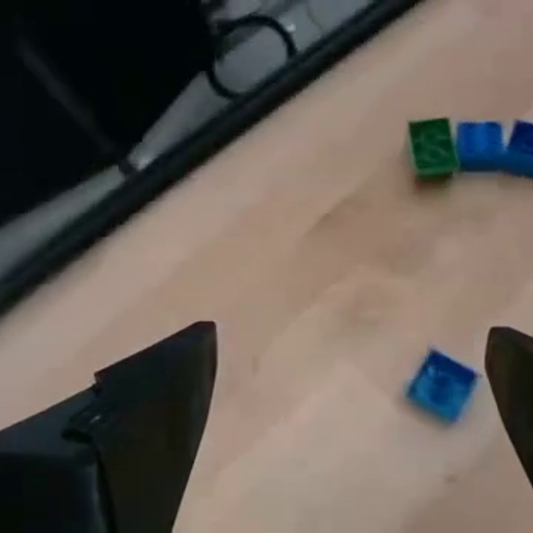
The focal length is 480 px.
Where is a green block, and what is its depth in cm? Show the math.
Pixel: (431, 132)
Opposite edges: (412, 152), (453, 146)
Apparent size = sqrt((453 - 412)^2 + (152 - 146)^2) = 41 px
True size: about 3.0 cm
Distance = focal length * true size / apparent size = 480 * 3.0 / 41 = 35.1 cm
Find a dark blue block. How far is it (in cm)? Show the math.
Pixel: (480, 147)
Opposite edges: (478, 123), (482, 171)
Apparent size = sqrt((482 - 478)^2 + (171 - 123)^2) = 48 px
True size: about 3.5 cm
Distance = focal length * true size / apparent size = 480 * 3.5 / 48 = 35.0 cm
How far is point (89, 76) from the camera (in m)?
1.302
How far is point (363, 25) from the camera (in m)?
0.428
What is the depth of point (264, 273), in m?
0.349
